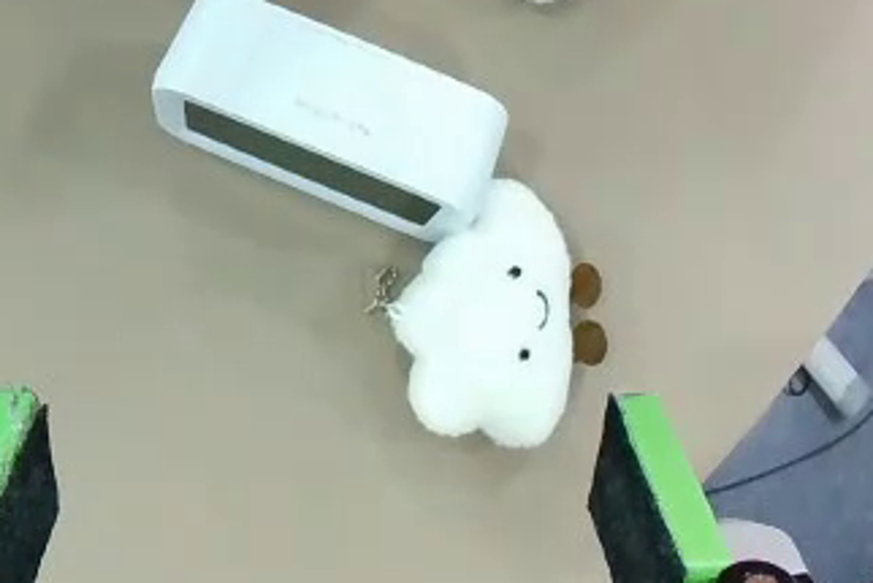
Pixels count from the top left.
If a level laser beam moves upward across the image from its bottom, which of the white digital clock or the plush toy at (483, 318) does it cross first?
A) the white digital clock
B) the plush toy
B) the plush toy
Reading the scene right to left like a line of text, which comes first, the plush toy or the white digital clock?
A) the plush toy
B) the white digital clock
A) the plush toy
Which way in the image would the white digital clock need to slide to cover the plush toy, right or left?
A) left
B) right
B) right
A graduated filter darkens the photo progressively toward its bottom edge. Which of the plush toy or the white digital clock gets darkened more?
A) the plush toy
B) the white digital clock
A) the plush toy
